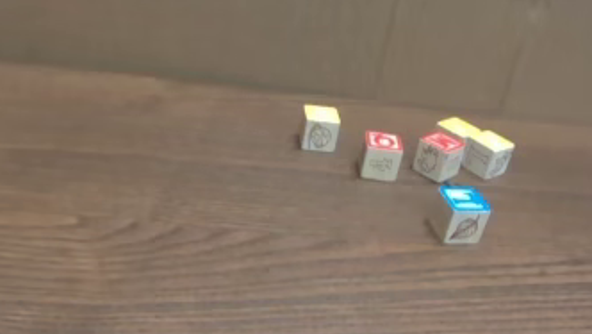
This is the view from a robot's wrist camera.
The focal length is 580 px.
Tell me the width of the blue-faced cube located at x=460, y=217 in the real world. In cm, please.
Roughly 3.6 cm
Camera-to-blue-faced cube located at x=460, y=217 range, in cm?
Roughly 40.8 cm
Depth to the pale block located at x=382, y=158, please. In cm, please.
Roughly 47.4 cm
